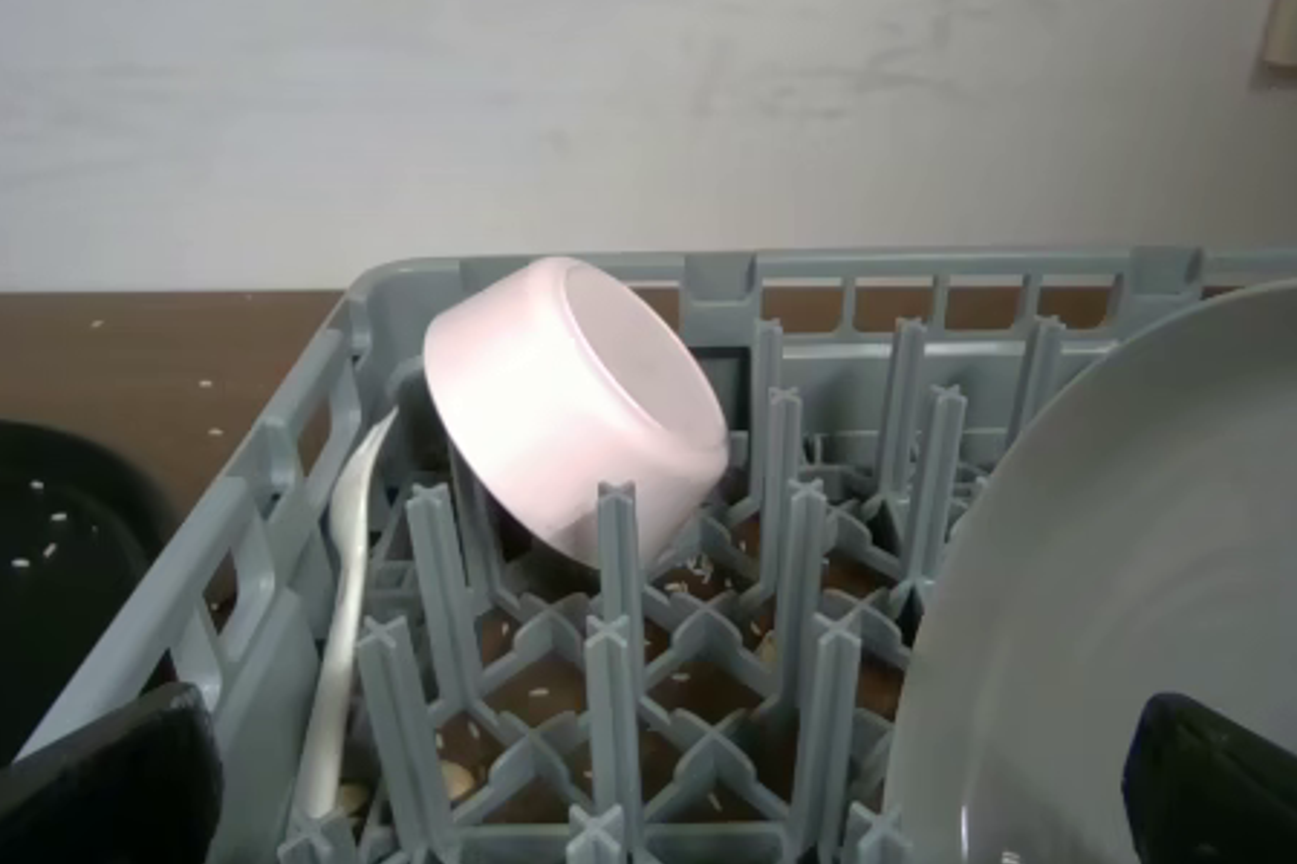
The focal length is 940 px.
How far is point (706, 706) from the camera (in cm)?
30.5
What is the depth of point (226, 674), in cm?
24.4
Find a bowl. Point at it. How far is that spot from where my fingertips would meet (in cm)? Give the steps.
Where the fingertips would meet: pixel (657, 739), depth ≈ 9.5 cm
Bowl: pixel (576, 411), depth ≈ 29.2 cm
Ahead = object depth − fingertip depth = 29.2 − 9.5 = 19.7 cm
Right of the fingertips ≈ -2.6 cm
Down from the fingertips ≈ -2.9 cm
Total distance = √(ahead² + right² + down²) = √(19.7² + (-2.6)² + (-2.9)²) = 20.1 cm
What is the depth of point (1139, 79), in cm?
56.2
